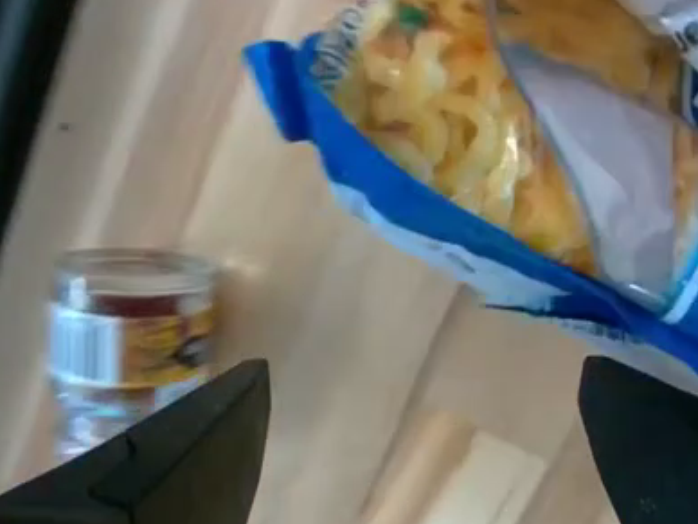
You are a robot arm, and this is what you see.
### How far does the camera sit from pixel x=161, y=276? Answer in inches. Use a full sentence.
Measured from the camera, pixel x=161, y=276 is 6.4 in away.

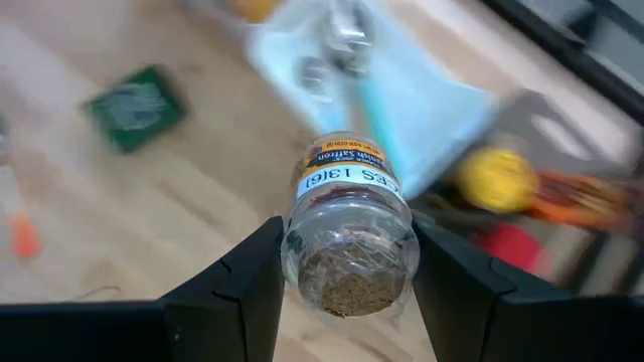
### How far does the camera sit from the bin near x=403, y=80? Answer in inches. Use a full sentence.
Measured from the camera, the bin near x=403, y=80 is 14.4 in away.

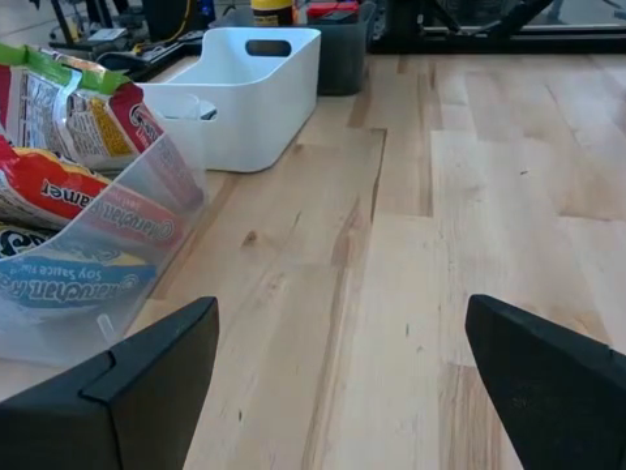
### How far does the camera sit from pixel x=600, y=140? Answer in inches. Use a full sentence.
Measured from the camera, pixel x=600, y=140 is 15.5 in away.

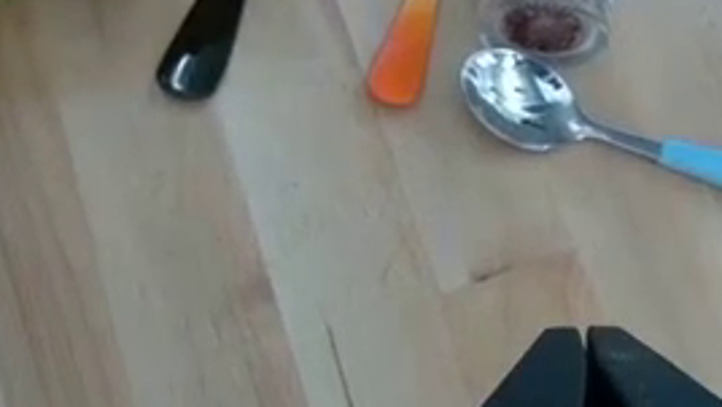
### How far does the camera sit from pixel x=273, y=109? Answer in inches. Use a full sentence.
Measured from the camera, pixel x=273, y=109 is 11.1 in away.

